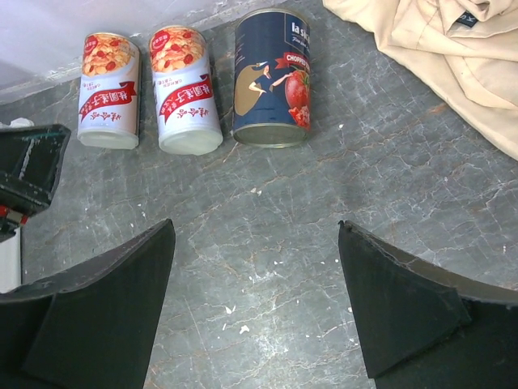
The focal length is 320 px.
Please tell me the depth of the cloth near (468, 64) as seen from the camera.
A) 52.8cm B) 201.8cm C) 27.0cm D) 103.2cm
C
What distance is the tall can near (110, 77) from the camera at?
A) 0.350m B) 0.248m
A
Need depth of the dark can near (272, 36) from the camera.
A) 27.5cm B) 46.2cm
A
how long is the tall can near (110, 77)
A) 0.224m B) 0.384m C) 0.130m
C
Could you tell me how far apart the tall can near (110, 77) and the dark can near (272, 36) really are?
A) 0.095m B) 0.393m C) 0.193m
C
